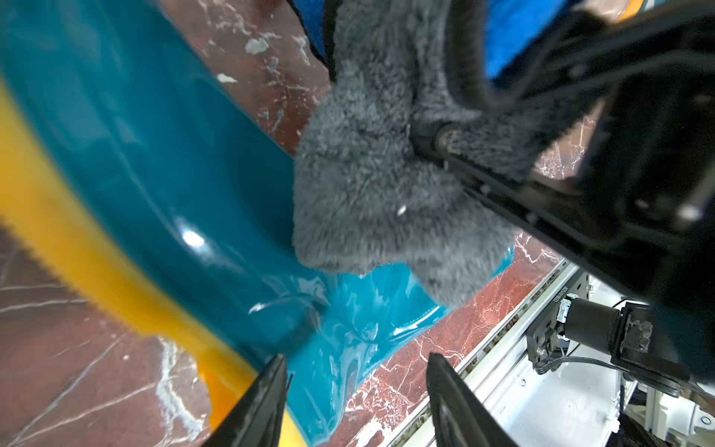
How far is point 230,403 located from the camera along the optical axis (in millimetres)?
131

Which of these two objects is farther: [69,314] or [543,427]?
[543,427]

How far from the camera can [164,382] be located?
137mm

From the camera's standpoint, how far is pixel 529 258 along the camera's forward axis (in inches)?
13.52

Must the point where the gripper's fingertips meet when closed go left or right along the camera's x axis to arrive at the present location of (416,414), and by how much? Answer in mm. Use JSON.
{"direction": "right", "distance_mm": 63}

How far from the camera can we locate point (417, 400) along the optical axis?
0.824 feet

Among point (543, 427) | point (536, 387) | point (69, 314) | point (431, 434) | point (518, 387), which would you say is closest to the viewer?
point (69, 314)

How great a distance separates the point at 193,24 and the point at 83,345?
0.155 meters

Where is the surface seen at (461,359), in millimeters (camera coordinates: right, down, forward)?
(119, 145, 284)

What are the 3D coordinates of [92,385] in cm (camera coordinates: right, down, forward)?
(-12.8, 7.4, 12.1)

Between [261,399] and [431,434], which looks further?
[431,434]

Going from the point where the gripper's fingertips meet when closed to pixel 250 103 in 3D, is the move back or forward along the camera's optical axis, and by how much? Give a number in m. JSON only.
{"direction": "forward", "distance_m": 0.048}

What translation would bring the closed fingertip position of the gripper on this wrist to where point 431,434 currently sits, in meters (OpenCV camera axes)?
(0.082, 0.164, 0.175)

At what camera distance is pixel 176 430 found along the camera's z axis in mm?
142

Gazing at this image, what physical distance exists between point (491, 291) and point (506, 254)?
256 mm

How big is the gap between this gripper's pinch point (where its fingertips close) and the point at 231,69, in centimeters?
15.1

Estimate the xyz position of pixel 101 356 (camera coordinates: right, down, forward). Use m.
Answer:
(-0.124, 0.061, 0.122)

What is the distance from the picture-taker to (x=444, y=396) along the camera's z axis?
0.077 m

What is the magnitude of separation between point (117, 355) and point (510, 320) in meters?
0.405

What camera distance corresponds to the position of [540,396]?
0.402 m

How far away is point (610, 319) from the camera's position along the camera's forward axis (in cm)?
34.6

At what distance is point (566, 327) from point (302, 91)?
0.476 metres

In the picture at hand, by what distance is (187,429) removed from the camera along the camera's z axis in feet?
0.476

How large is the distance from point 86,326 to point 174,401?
0.059 meters

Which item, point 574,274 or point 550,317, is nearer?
point 550,317

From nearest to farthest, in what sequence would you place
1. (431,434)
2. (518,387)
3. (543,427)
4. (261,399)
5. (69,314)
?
(261,399), (69,314), (431,434), (518,387), (543,427)

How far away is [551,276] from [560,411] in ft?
0.843
